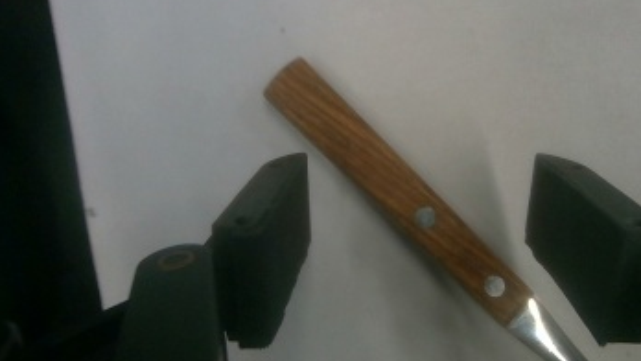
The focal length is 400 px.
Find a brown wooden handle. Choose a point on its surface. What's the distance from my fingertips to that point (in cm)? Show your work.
Where the fingertips would meet: at (414, 176), depth ≈ 11.2 cm
Brown wooden handle: at (301, 93), depth ≈ 12.6 cm
Forward = object depth - fingertip depth = 12.6 - 11.2 = 1.4 cm
Right of the fingertips ≈ -3.4 cm
Down from the fingertips ≈ -2.5 cm
Straight-line distance = √(forward² + right² + down²) = √(1.4² + (-3.4)² + (-2.5)²) = 4.4 cm
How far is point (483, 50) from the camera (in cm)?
13.0
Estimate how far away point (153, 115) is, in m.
0.13
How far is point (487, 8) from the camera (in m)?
0.13
